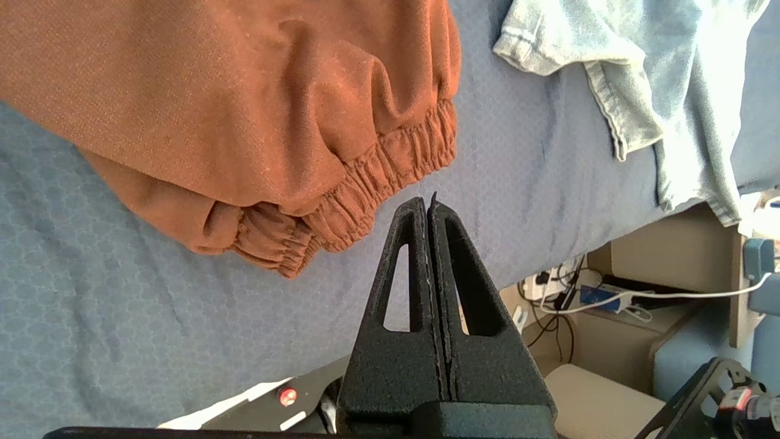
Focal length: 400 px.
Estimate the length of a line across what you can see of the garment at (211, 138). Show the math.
Real size ≈ 17.4 cm
Opposite edges: (66, 138), (454, 138)
Apparent size = 454 - 66 = 388 px
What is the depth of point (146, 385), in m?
0.214
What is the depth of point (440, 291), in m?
0.093
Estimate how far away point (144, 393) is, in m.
0.216
